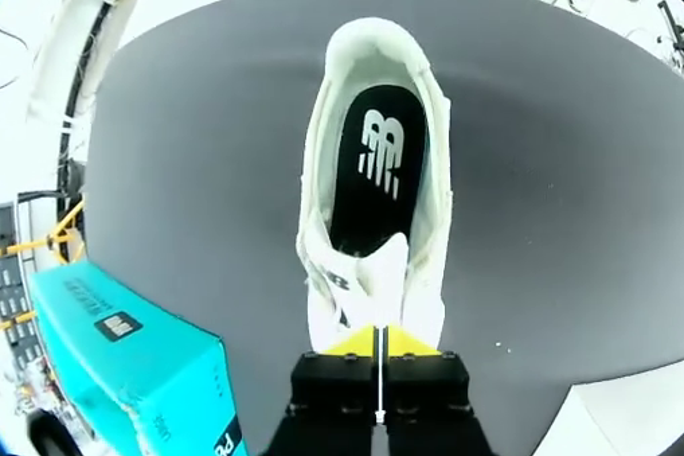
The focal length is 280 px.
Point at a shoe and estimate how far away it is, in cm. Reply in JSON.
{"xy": [375, 210], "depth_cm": 19.5}
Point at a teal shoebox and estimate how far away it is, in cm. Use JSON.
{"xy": [169, 402], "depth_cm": 16.5}
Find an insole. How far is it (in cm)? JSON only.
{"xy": [385, 137], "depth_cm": 18.5}
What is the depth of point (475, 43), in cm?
20.8
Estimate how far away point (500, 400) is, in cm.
23.7
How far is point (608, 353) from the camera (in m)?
0.217
